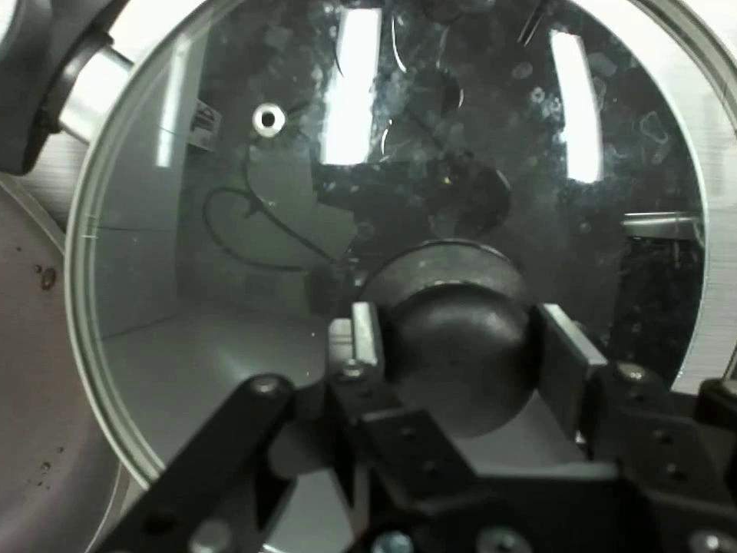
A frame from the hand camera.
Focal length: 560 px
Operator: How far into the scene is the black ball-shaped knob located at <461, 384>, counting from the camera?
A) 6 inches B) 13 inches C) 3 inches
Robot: A
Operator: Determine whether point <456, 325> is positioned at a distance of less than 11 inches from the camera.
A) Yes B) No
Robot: A
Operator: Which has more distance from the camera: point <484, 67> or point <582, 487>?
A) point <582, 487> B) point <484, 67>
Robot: B
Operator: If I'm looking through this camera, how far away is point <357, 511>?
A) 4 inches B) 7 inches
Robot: A
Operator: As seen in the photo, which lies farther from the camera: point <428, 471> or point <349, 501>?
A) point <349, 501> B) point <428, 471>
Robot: A
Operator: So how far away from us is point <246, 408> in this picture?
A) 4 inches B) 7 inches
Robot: A
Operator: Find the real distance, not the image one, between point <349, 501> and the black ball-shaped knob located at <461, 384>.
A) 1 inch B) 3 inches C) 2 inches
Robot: C
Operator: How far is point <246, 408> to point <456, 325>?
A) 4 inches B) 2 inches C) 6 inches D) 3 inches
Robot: D
